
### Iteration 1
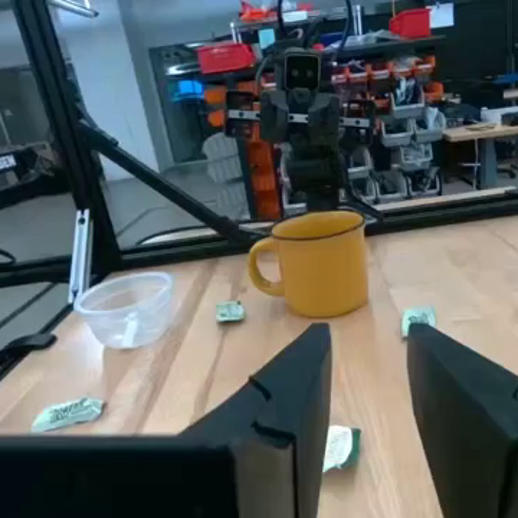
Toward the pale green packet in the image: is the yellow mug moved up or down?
down
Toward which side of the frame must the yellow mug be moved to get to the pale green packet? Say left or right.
left

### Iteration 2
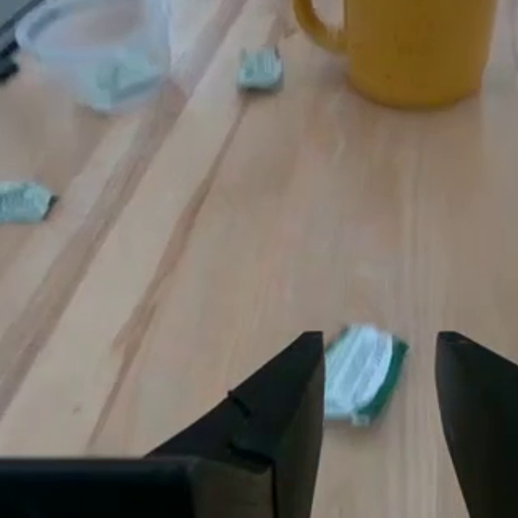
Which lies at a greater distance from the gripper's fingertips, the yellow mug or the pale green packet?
yellow mug
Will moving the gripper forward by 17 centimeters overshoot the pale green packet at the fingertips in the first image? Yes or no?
no
